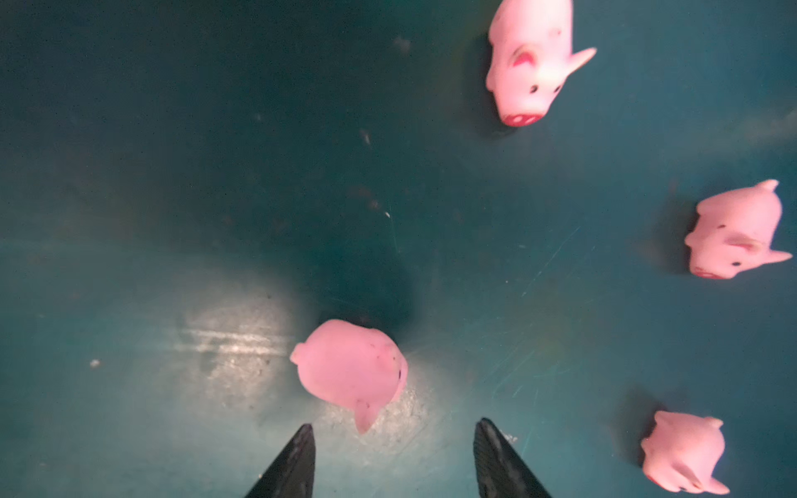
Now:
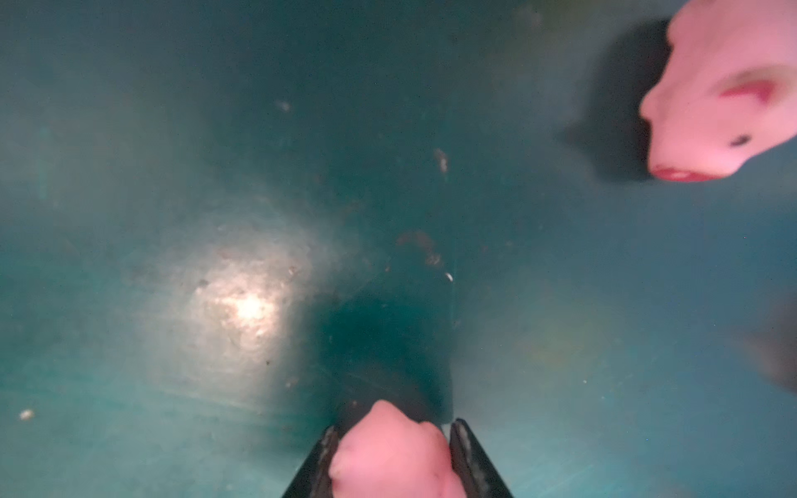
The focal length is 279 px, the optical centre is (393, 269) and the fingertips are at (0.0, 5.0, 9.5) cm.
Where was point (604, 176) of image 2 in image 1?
[478, 132]
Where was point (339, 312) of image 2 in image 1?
[315, 251]
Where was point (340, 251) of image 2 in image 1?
[309, 206]
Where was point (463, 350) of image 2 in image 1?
[411, 269]
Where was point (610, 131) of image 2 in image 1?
[477, 104]
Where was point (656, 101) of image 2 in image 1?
[490, 78]
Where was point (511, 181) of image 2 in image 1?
[415, 144]
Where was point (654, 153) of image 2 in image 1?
[500, 109]
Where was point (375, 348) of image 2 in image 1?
[345, 275]
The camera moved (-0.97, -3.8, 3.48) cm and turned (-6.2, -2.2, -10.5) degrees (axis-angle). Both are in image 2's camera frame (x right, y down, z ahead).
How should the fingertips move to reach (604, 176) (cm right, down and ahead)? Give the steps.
In image 1: (478, 132)
Lens distortion: small
Without the rotation = (478, 132) rotated by (6.2, 2.2, 10.5) degrees = (524, 111)
Disparity in x = 524 - 604 = -80 px
Pixels from centre = 524 - 393 = 131 px
Depth = (focal length · move right - pixels from centre · move ahead) / disparity = (279 · (-0.97) - 131 · 3.48) / (-80) = (-270.63 - 455.88) / (-80) = -726.51 / (-80) = 9.1 cm
Right of the camera ≈ 6.9 cm
Down from the camera ≈ -2.8 cm
From the fingertips = (right, down, depth) - fingertips = (6.9, -2.8, 9.1) - (0.0, 5.0, 9.5) = (6.9, -7.8, -0.4) cm
Is that point where the fingertips would close? no
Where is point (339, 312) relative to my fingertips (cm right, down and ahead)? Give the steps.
In image 1: (315, 251)
Lens distortion: small
Without the rotation = (315, 251) rotated by (6.2, 2.2, 10.5) degrees = (333, 208)
Disparity in y = 208 - 312 = -104 px
Pixels from centre = 208 - 269 = -61 px
Depth = (focal length · move down - pixels from centre · move ahead) / disparity = (279 · (-3.8) - (-61) · 3.48) / (-104) = (-1060.2 - (-212.28)) / (-104) = -847.92 / (-104) = 8.2 cm
Right of the camera = (x - centre x) · depth / focal length = (339 - 393) · 8.2 / 279 = -1.6 cm
Down from the camera = (y - centre y) · depth / focal length = (312 - 269) · 8.2 / 279 = 1.3 cm
From the fingertips = (right, down, depth) - fingertips = (-1.6, 1.3, 8.2) - (0.0, 5.0, 9.5) = (-1.6, -3.7, -1.3) cm
Is that point where the fingertips would close? no
